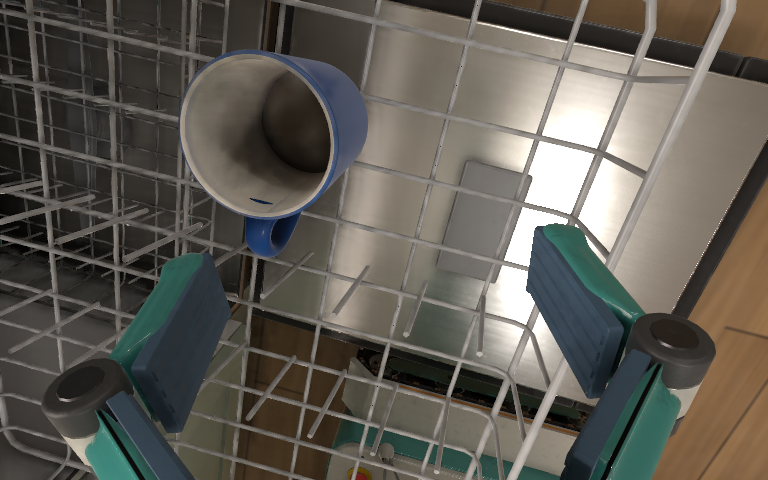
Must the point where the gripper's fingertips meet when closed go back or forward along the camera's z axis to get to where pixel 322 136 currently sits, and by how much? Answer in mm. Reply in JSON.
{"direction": "forward", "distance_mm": 154}

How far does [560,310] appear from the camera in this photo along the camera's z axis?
11.6 cm

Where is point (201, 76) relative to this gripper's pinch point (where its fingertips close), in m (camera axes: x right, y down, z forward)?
(-0.081, -0.084, 0.062)

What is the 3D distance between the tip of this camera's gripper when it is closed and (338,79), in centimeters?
14.7

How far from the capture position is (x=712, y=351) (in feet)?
0.278

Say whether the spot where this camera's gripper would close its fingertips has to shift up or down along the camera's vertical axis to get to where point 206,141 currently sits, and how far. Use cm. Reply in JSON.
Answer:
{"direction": "up", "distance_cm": 6.1}

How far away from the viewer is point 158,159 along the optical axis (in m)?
0.682

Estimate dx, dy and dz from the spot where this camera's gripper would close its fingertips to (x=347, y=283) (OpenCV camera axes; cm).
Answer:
(-6.0, 6.6, 60.8)

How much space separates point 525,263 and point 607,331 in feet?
1.995

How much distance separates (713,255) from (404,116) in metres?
0.500

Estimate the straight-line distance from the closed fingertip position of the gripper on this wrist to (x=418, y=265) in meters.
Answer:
0.577

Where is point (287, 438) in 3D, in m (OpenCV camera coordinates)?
(-0.090, 0.186, 0.403)

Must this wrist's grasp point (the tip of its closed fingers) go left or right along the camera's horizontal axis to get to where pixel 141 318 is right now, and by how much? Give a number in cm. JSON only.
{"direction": "left", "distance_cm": 5.7}

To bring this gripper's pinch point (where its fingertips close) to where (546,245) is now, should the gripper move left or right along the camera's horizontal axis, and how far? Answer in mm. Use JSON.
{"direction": "right", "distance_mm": 48}

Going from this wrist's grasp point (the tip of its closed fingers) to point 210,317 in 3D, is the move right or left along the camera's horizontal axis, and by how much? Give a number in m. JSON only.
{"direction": "left", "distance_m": 0.047}

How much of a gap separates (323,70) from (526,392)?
2.352 ft

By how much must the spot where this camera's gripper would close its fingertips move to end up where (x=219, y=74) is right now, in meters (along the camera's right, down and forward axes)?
(-0.077, -0.089, 0.071)

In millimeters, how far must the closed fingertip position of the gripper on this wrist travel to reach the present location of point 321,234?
593

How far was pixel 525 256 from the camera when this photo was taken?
2.203 feet

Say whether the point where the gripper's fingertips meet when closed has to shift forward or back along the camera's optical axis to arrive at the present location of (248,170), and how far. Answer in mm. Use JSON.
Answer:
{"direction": "forward", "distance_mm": 120}
